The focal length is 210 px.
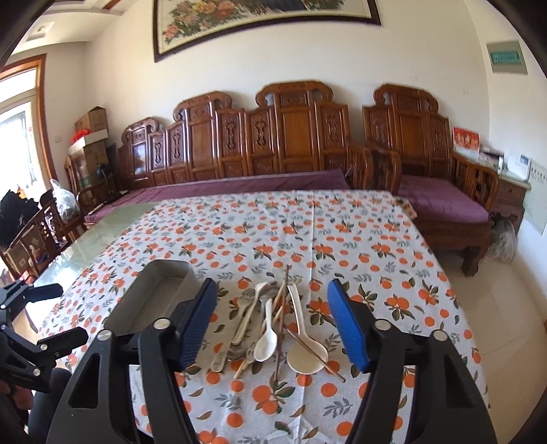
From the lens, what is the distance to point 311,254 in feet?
1.50

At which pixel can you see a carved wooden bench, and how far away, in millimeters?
(273, 136), 1321 millimeters

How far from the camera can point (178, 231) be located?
24.38 inches

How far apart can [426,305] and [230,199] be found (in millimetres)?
717

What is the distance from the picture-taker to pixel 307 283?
385mm

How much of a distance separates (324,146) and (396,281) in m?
1.13

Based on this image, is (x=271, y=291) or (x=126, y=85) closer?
(x=271, y=291)

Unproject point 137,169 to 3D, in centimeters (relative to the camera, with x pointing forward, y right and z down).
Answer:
(164.3, -128.2, -58.0)

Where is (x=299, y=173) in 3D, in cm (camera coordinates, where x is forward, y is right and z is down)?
(133.8, 17.9, -37.5)

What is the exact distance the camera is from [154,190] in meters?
1.50

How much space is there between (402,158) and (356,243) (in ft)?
3.59

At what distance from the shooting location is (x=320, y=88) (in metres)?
1.13

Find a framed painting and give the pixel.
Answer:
(259, 24)

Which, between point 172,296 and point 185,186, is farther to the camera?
point 185,186

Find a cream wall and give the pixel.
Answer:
(102, 79)

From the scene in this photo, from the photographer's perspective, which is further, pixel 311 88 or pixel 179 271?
pixel 311 88

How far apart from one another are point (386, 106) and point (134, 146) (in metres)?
2.13

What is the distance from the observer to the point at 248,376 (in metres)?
0.24

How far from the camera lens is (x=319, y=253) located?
45.7 cm

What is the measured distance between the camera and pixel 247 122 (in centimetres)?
132.5
